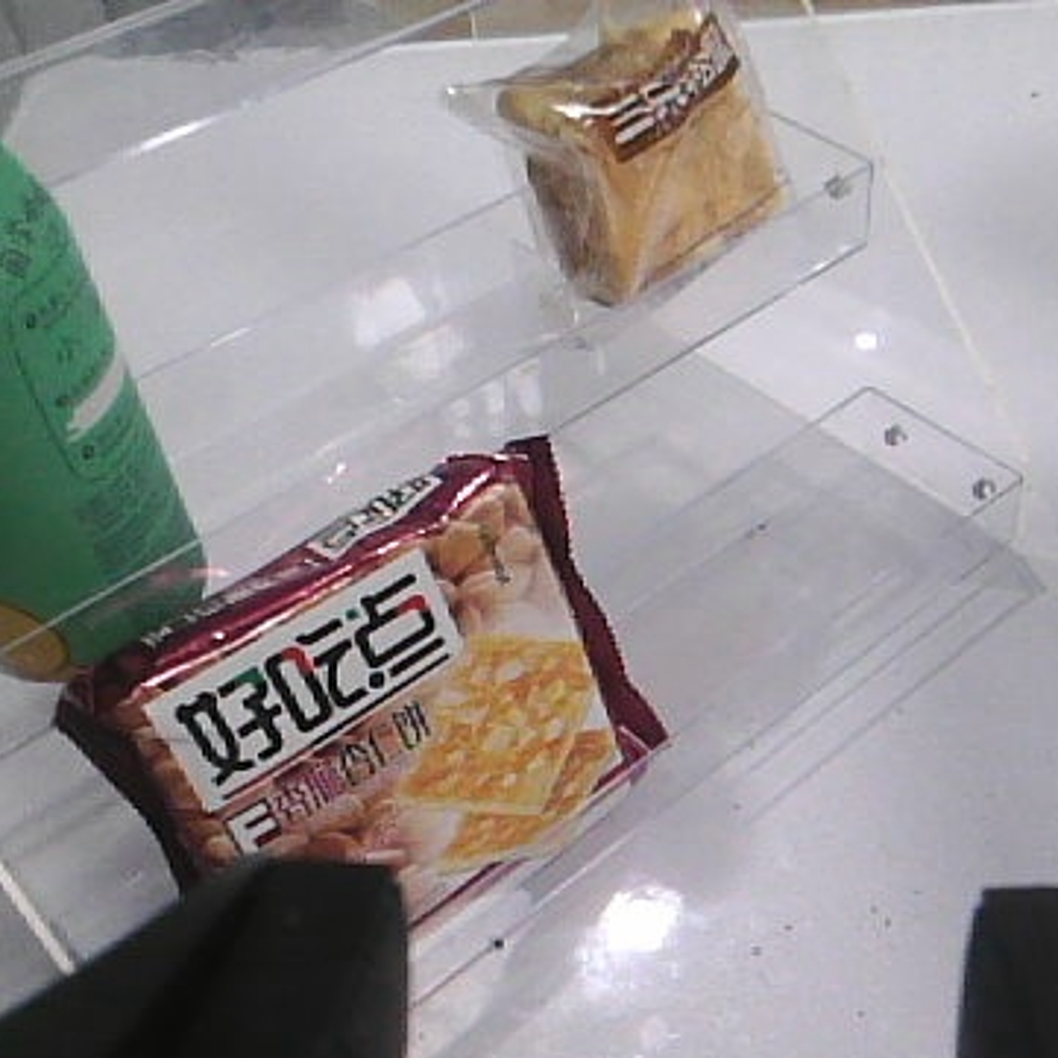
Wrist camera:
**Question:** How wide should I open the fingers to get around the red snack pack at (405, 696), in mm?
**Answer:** 137 millimetres

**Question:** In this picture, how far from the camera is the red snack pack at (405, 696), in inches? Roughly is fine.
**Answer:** 15 inches

